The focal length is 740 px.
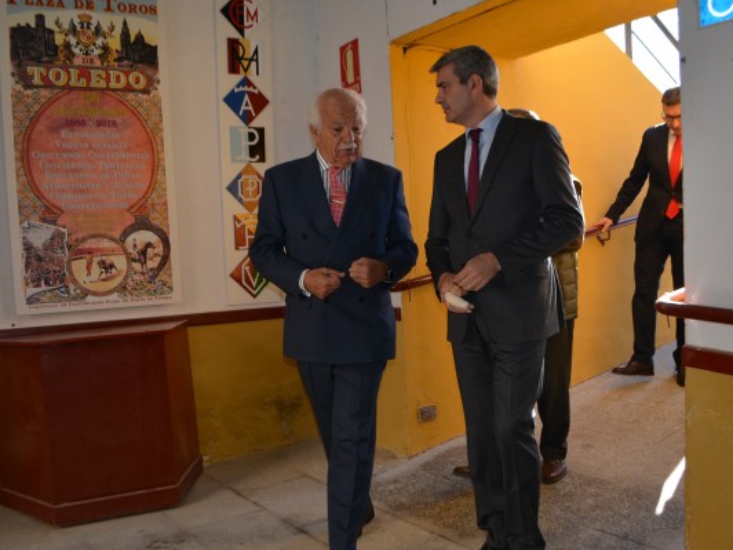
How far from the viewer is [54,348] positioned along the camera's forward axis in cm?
365

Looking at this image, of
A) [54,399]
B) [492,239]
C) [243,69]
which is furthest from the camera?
[243,69]

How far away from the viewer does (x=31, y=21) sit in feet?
13.4

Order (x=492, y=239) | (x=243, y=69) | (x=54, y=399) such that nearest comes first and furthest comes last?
(x=492, y=239)
(x=54, y=399)
(x=243, y=69)

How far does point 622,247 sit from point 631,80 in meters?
1.35

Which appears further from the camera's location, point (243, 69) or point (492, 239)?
point (243, 69)

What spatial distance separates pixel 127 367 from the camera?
3.78 metres

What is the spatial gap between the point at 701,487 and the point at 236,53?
357cm

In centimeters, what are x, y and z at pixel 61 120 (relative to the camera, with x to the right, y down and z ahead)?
(-173, -87, 415)

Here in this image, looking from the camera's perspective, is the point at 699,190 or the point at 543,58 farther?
the point at 543,58

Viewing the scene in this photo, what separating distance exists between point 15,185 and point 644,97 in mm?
4763

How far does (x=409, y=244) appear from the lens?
3136 millimetres

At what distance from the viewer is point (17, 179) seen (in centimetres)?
405

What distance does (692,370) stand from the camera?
110 inches

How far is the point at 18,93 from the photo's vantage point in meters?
4.06

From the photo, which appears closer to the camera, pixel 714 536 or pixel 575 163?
pixel 714 536

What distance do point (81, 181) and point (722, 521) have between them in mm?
3579

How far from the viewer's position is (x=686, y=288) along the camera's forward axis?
2.81 m

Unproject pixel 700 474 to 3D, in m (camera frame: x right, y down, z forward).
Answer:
(1.24, 0.74, 2.78)

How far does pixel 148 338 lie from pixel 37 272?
0.84 m

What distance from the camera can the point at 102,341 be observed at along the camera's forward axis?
3734 millimetres

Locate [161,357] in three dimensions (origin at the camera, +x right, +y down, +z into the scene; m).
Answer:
(-1.07, 0.43, 3.85)

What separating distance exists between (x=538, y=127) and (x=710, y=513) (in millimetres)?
1551
